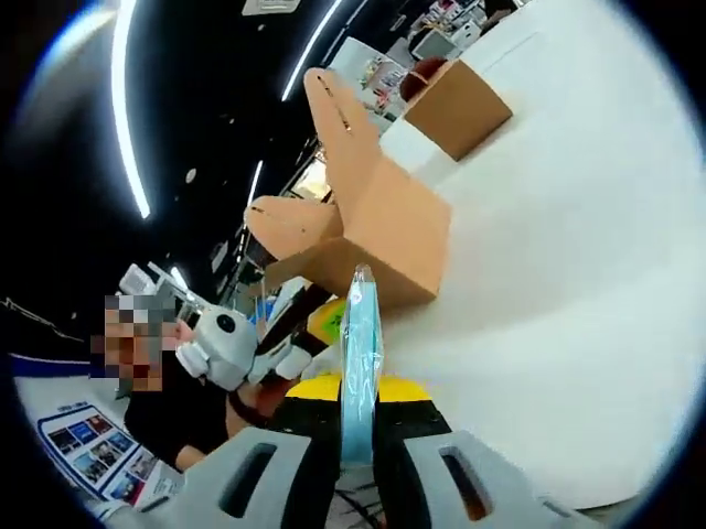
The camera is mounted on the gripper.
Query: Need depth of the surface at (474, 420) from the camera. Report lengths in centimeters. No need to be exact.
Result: ~9 cm
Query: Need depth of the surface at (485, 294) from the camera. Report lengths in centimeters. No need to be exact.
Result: ~13 cm
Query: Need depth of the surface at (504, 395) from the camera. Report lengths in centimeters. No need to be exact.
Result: ~8 cm
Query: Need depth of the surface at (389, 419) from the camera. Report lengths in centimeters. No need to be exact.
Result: ~7 cm
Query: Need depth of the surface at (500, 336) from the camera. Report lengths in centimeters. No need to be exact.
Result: ~10 cm
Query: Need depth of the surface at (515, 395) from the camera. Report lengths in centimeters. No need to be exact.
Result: ~8 cm
